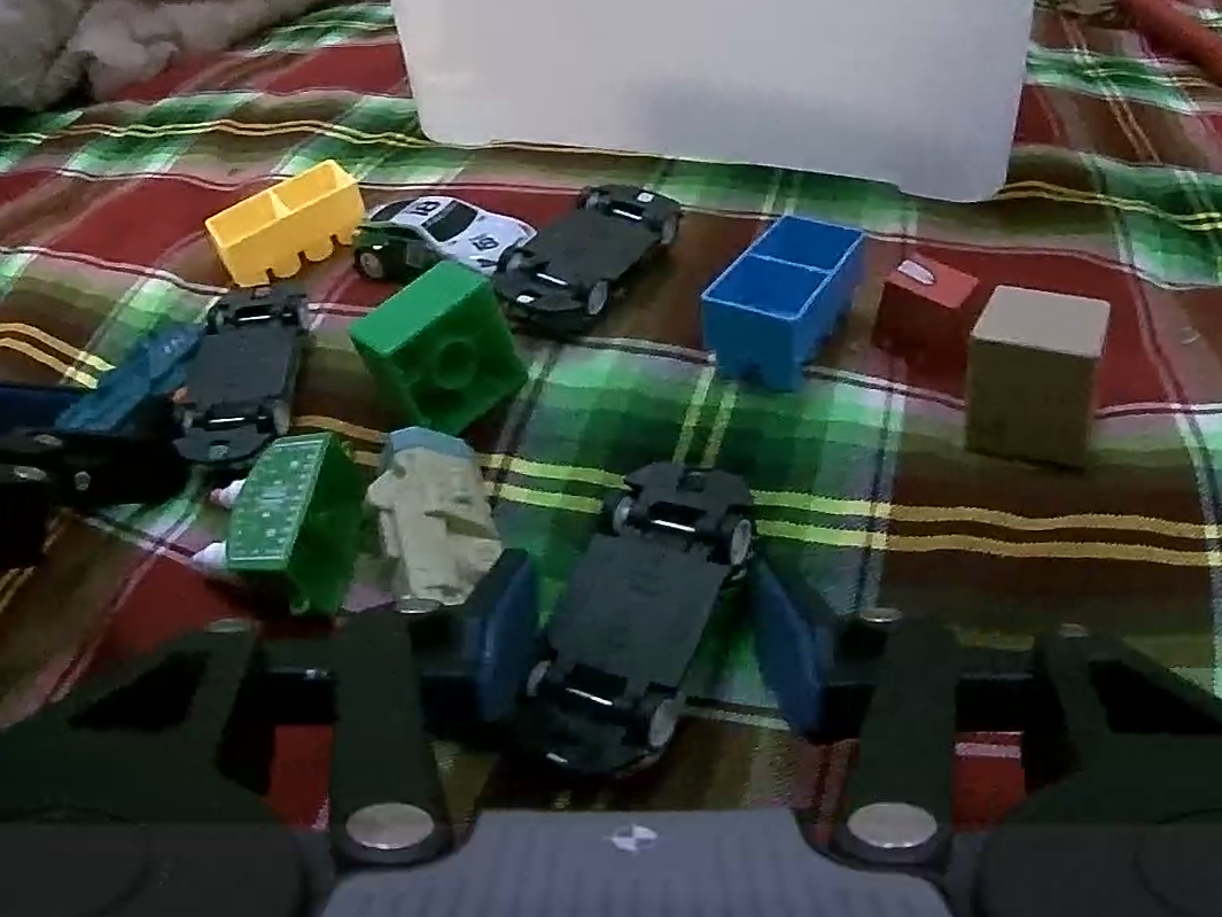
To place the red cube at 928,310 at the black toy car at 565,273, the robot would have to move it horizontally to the left in the image.
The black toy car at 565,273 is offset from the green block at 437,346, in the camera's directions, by 3 centimetres right, 2 centimetres up and 3 centimetres forward.
